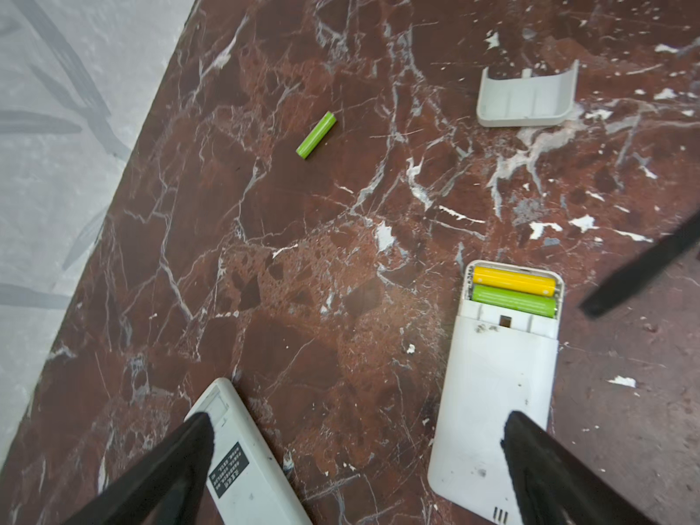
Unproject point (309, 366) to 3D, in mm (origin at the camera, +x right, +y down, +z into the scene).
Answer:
(-31, 75, 229)

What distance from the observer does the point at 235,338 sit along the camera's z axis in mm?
264

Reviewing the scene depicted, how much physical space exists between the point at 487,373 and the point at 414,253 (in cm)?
8.5

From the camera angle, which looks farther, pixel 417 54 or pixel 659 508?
pixel 417 54

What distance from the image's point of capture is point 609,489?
65mm

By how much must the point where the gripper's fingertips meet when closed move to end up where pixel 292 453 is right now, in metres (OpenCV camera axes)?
(-0.044, 0.083, 0.127)

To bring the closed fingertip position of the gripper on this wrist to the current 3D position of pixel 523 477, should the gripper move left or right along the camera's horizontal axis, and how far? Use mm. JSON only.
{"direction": "right", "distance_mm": 47}

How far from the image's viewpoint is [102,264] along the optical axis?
1.214 feet

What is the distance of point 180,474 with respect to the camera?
0.082m

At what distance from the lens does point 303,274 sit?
0.246 m

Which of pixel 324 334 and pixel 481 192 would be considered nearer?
pixel 481 192

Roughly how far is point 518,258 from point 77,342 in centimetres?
47.5

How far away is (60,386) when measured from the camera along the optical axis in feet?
1.183

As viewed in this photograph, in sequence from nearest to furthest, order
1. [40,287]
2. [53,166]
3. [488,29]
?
[488,29], [53,166], [40,287]

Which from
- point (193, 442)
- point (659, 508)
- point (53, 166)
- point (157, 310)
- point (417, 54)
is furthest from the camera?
point (53, 166)

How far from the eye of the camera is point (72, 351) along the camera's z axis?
36.3 centimetres

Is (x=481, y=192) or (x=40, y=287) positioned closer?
(x=481, y=192)

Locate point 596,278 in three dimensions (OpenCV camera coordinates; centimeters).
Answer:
(14.1, 0.9, 16.3)

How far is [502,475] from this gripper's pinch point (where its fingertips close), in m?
0.110

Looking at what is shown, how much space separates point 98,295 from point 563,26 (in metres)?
0.512

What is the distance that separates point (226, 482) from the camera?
0.720 ft

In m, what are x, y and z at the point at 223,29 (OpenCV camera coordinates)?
(-0.149, -0.259, 0.355)

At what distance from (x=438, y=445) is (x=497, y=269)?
4.08 inches

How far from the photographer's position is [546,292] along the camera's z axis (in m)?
0.162

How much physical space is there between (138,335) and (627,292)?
1.352ft

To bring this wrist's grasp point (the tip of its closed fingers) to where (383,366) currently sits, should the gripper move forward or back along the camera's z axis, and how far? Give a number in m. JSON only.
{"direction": "forward", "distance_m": 0.111}

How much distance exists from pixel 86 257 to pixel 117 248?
93mm
